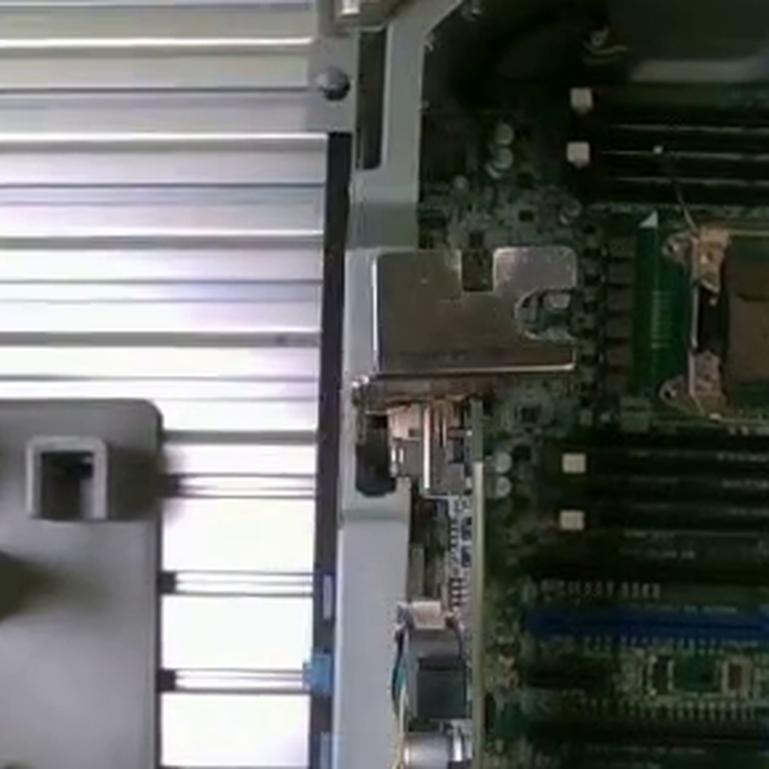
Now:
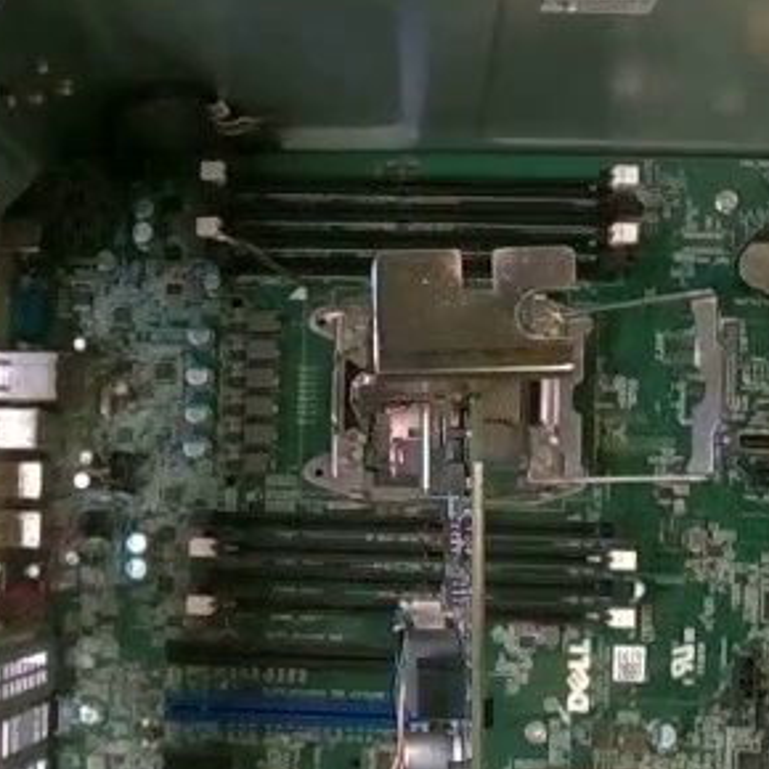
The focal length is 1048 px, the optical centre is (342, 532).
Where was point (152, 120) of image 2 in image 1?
[533, 45]
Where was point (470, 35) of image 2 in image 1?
out of view
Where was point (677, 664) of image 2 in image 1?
out of view
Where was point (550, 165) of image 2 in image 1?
out of view
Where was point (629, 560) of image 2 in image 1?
out of view
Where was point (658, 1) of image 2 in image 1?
out of view
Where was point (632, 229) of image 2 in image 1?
out of view
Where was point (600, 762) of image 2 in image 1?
out of view
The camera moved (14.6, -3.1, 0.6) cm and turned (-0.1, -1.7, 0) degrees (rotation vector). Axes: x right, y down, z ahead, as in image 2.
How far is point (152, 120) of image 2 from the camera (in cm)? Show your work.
Match in image 1: (533, 45)
Lens distortion: small
With the camera's turn undone = (533, 45) rotated by (0.1, 1.7, 0) degrees = (565, 40)
Disparity in x = 565 - 152 = 413 px
Pixels from centre = 565 - 342 = 223 px
Depth = (focal length · move right - pixels from centre · move ahead) / disparity = (1048 · 14.6 - 223 · 0.6) / 413 = (15300.8 - 133.8) / 413 = 15167 / 413 = 36.7 cm
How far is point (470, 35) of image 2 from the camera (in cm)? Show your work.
Match in image 1: out of view, so can't triangulate
Estimated depth ≈ 30.3 cm
